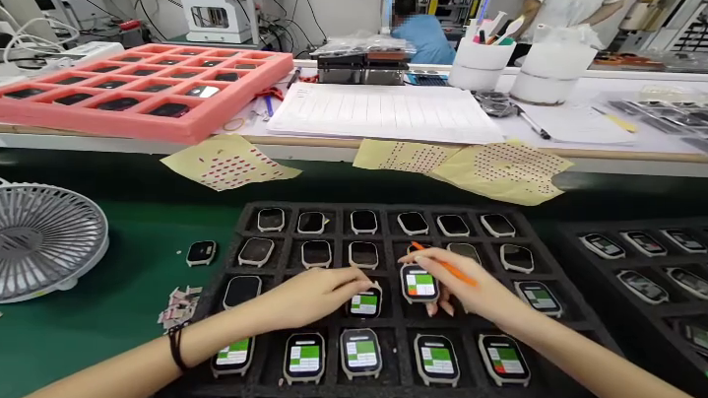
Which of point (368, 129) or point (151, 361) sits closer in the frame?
point (151, 361)

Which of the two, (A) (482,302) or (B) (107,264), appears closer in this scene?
(A) (482,302)

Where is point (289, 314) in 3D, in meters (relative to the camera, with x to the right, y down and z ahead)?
(-0.057, 0.130, 0.303)

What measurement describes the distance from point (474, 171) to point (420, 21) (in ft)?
6.805

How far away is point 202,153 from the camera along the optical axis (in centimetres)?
40.3

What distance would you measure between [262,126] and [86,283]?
1.253 ft

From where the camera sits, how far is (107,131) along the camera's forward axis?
0.339m

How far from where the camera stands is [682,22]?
102.0 centimetres

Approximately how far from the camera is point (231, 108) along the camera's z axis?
1.287 ft

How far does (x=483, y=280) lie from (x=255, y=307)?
0.713ft

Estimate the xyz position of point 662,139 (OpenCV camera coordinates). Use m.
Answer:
(0.397, -0.105, 0.408)

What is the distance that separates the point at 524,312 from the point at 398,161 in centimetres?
23.2

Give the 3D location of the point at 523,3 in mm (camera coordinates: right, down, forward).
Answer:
(1040, -1571, 1692)

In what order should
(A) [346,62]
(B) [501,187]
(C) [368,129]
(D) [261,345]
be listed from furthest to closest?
1. (A) [346,62]
2. (B) [501,187]
3. (C) [368,129]
4. (D) [261,345]

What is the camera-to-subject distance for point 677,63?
975mm

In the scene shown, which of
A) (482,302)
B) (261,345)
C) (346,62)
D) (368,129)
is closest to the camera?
(482,302)

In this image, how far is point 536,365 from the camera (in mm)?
360

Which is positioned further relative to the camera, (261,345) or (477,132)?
(477,132)

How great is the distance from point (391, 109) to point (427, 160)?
0.117m

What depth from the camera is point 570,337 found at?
0.308 metres

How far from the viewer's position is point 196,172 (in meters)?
0.438

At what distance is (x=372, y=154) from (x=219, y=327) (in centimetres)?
27.3

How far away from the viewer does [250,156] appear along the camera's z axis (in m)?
0.405
